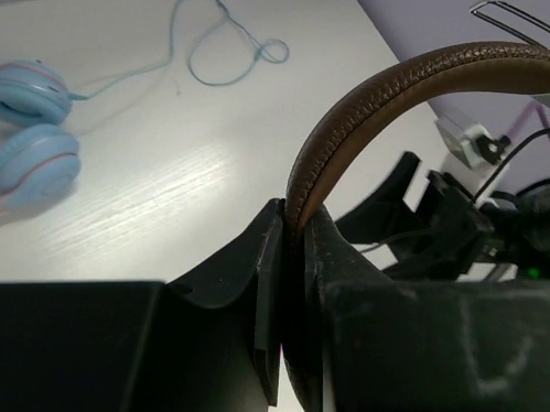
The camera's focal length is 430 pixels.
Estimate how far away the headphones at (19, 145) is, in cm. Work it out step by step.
Actual size ≈ 15.5 cm
Edges: (19, 61), (19, 207)
Size in the image = 207 - 61 = 146 px
Distance = focal length × actual size / size in the image = 430 × 15.5 / 146 = 45.7 cm
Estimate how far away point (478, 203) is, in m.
0.370
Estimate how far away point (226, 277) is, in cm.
8.1
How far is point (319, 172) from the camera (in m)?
0.123
